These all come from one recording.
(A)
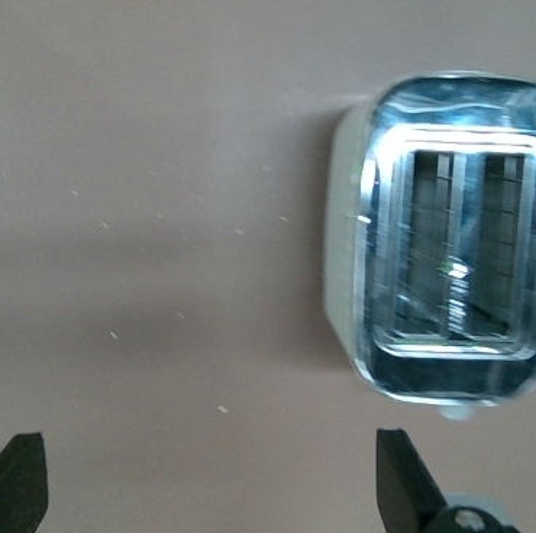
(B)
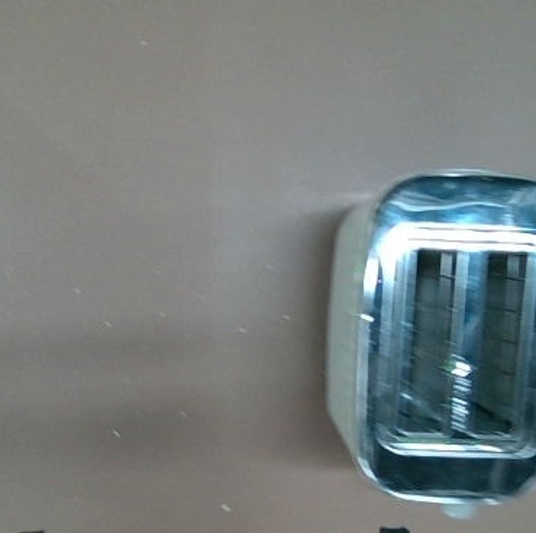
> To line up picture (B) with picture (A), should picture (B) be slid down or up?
up
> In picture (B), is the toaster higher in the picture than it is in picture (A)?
no
